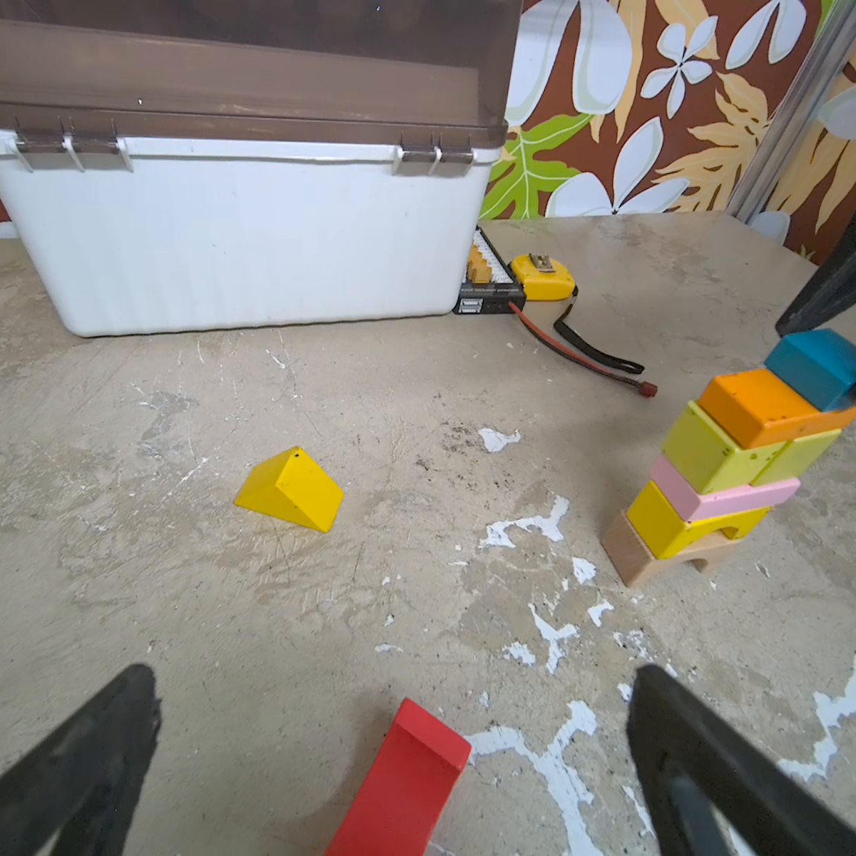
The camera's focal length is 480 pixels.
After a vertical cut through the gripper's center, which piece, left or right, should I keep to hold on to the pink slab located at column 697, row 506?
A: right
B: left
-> A: right
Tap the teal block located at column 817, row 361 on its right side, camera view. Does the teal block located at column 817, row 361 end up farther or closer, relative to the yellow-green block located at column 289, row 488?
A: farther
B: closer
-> B: closer
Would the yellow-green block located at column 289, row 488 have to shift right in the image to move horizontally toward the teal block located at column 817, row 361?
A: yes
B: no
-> A: yes
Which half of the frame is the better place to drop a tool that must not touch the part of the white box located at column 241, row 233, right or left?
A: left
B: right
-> B: right
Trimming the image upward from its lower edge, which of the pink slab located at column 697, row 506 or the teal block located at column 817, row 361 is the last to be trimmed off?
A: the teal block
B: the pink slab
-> A: the teal block
